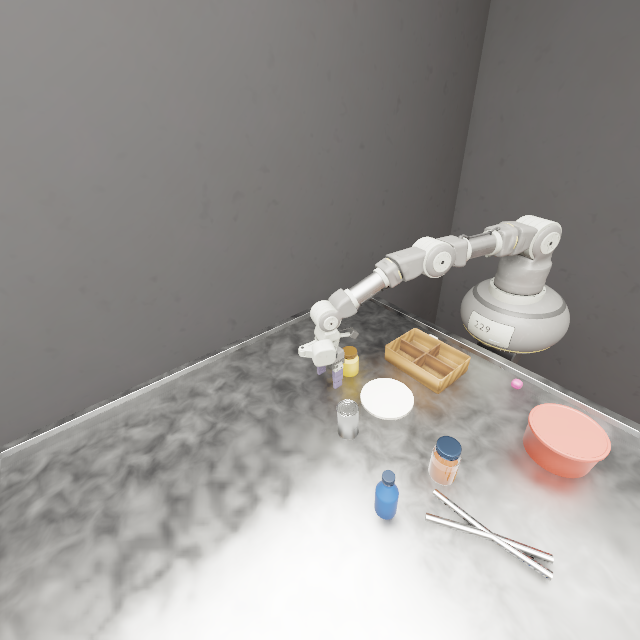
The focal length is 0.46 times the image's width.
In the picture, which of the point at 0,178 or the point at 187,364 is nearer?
the point at 0,178

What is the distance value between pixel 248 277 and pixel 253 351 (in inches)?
12.20

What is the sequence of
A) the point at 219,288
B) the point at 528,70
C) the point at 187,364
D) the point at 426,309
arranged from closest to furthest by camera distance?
the point at 187,364 → the point at 219,288 → the point at 528,70 → the point at 426,309

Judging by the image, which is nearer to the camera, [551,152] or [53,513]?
[53,513]

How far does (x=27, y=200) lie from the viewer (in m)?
0.785

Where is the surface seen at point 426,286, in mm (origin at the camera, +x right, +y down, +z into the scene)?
(735, -231, 2141)

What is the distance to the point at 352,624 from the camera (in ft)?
1.738

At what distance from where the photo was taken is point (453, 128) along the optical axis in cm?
164.6

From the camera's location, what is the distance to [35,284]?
0.862 metres

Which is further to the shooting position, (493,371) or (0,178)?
(493,371)

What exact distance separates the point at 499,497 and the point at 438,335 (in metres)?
0.592

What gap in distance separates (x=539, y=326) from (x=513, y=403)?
0.884ft

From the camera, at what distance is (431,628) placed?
52.0cm

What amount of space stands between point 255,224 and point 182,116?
393 mm

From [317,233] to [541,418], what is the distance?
104.4cm

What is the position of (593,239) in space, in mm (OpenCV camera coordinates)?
(1301, -383, 1476)

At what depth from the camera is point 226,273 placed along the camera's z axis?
119.6 centimetres

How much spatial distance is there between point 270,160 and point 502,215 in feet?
4.487

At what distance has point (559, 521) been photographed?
0.638 m

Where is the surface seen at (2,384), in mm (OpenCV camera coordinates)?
(-931, 189, 910)

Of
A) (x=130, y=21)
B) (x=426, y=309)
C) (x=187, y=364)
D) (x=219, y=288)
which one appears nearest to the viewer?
(x=130, y=21)

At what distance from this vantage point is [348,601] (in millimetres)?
555

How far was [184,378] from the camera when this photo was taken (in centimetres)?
106.6
